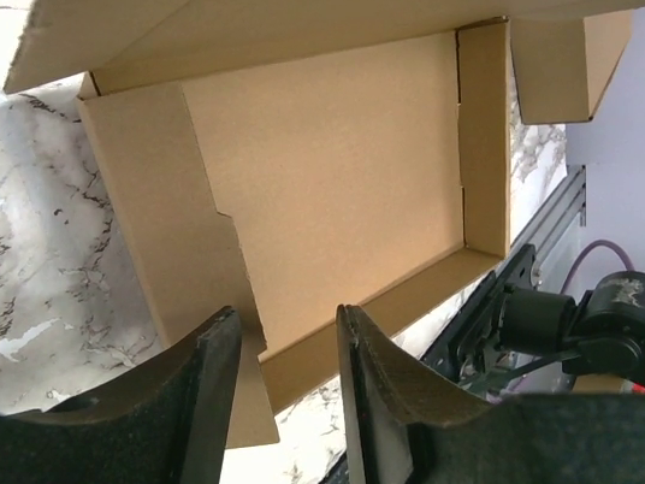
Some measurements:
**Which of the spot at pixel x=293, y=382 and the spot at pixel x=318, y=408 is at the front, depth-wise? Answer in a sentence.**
Between the spot at pixel x=293, y=382 and the spot at pixel x=318, y=408, the lens is nearest to the spot at pixel x=293, y=382.

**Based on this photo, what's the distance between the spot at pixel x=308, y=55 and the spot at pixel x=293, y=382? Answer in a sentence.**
The real-world distance between the spot at pixel x=308, y=55 and the spot at pixel x=293, y=382 is approximately 14.2 cm.

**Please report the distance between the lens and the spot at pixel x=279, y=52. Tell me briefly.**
The depth of the spot at pixel x=279, y=52 is 17.8 cm.

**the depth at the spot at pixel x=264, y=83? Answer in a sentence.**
The spot at pixel x=264, y=83 lies at roughly 19.6 cm from the camera.

